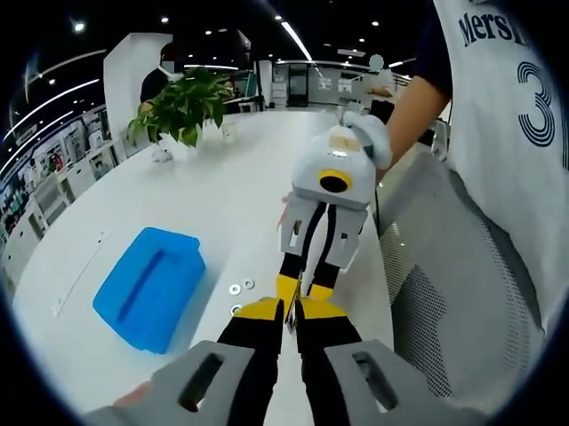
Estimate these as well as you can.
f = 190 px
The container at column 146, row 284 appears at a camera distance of 0.215 metres.
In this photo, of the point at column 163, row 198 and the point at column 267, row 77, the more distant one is the point at column 267, row 77.
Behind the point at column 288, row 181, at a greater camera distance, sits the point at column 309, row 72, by 4.468 metres.
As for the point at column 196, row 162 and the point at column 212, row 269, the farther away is the point at column 196, row 162.
